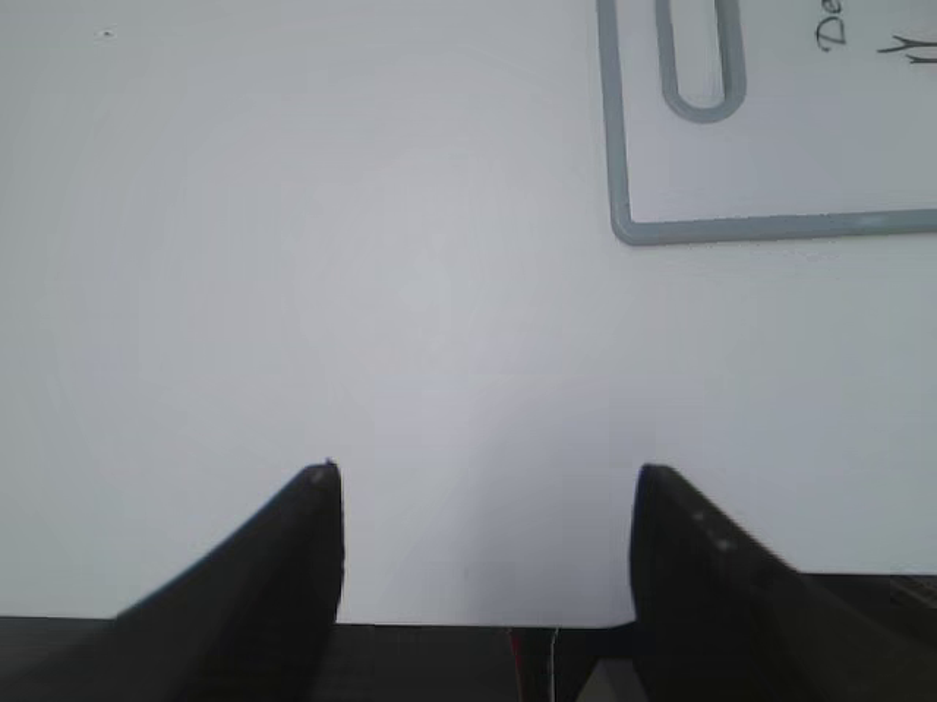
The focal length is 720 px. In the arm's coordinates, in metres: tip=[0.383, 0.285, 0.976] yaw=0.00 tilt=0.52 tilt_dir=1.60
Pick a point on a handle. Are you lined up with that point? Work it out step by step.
Handle: at (729, 40)
Going straight down, the gripper lands at: (483, 473)
Gap right in the picture ≈ 0.117 m
Gap up in the picture ≈ 0.209 m
Picture right, in the arm's axes = (cos(yaw), sin(yaw)) = (cos(0.00), sin(0.00)) = (1.000, 0.000)
Picture up, in the arm's axes = (-sin(yaw), cos(yaw)) = (0.000, 1.000)
Move = gap right × picture right + gap up × picture up = 0.117 × (1.000, 0.000) + 0.209 × (0.000, 1.000) = (0.117, 0.209) m
Target = tip + move = (0.383, 0.285) + (0.117, 0.209) = (0.500, 0.494) m
Distance to move = √(0.117² + 0.209²) = 0.240 m
Lined up (within 0.02 m)? 0.240 ≥ 0.02, so no
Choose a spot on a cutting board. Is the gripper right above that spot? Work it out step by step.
Cutting board: at (766, 120)
Going straight down, the gripper lands at: (483, 473)
Gap right in the picture ≈ 0.133 m
Gap up in the picture ≈ 0.168 m
Picture right, in the arm's axes = (cos(yaw), sin(yaw)) = (cos(0.00), sin(0.00)) = (1.000, 0.000)
Picture up, in the arm's axes = (-sin(yaw), cos(yaw)) = (0.000, 1.000)
Move = gap right × picture right + gap up × picture up = 0.133 × (1.000, 0.000) + 0.168 × (0.000, 1.000) = (0.133, 0.168) m
Target = tip + move = (0.383, 0.285) + (0.133, 0.168) = (0.516, 0.453) m
Distance to move = √(0.133² + 0.168²) = 0.214 m
Lined up (within 0.02 m)? 0.214 ≥ 0.02, so no
